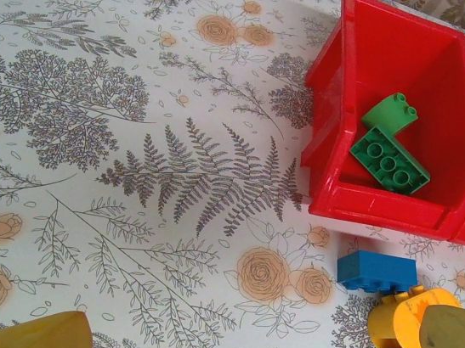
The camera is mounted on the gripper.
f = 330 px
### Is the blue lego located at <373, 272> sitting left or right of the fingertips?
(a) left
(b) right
(b)

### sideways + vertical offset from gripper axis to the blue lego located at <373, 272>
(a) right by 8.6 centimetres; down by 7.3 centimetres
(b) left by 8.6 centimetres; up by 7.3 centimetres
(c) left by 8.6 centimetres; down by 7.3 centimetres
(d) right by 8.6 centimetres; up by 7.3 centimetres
(a)

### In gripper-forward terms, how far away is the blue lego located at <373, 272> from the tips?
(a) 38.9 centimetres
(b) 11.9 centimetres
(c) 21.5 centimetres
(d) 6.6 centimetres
(b)

